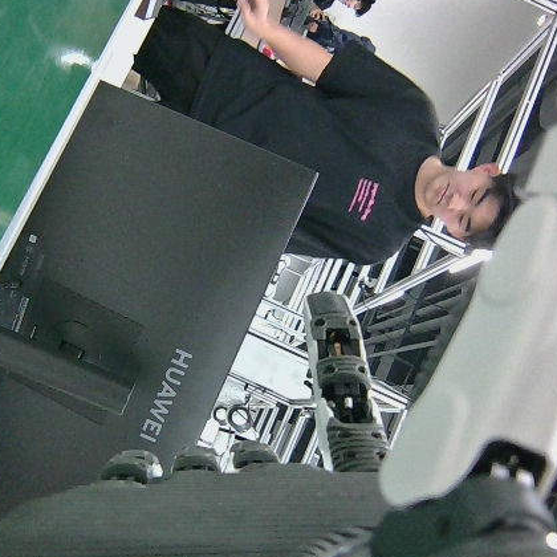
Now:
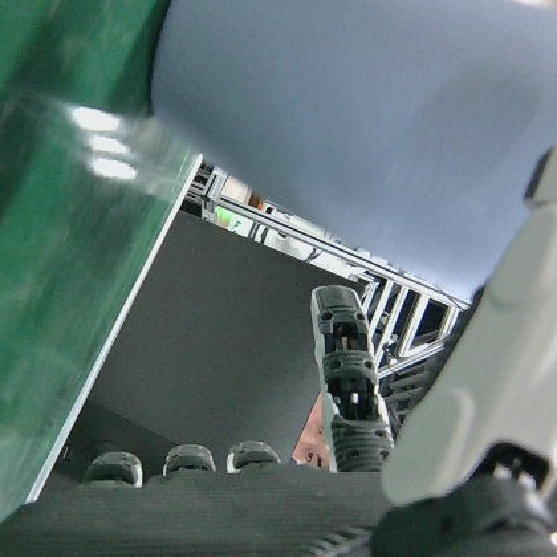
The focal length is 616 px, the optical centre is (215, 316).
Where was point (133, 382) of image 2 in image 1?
[98, 265]
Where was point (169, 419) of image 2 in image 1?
[131, 300]
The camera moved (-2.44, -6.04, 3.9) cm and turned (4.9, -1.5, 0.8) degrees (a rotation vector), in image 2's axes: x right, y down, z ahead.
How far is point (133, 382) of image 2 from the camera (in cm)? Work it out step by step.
Same point in image 1: (98, 265)
Lens distortion: small
Corrected for the turn = (98, 265) rotated by (-4.9, 1.5, -0.8) degrees = (115, 319)
Shift in y = 319 − 382 = -63 px
Pixels from centre = 319 − 316 = 3 px
Depth = (focal length × move down − pixels from centre × move ahead) ÷ shift = (616 × (-6.04) − 3 × 3.9) ÷ (-63) = (-3720.64 − 11.7) ÷ (-63) = -3732.34 ÷ (-63) = 59.2 cm
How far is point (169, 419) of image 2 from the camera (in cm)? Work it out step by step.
Same point in image 1: (131, 300)
Lens distortion: small
Corrected for the turn = (131, 300) rotated by (-4.9, 1.5, -0.8) degrees = (147, 354)
Shift in y = 354 − 419 = -65 px
Pixels from centre = 354 − 316 = 38 px
Depth = (focal length × move down − pixels from centre × move ahead) ÷ shift = (616 × (-6.04) − 38 × 3.9) ÷ (-65) = (-3720.64 − 148.2) ÷ (-65) = -3868.84 ÷ (-65) = 59.5 cm
